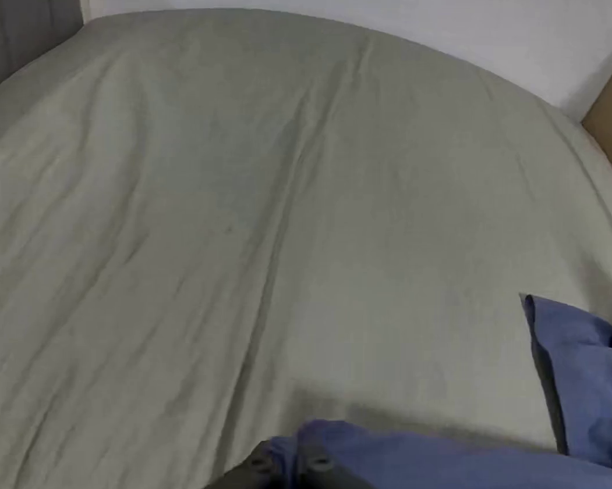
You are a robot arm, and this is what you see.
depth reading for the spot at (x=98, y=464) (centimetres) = 12
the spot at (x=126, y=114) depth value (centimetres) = 30
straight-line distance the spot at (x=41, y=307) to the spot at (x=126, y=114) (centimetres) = 23
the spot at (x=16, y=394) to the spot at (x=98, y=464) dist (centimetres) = 7
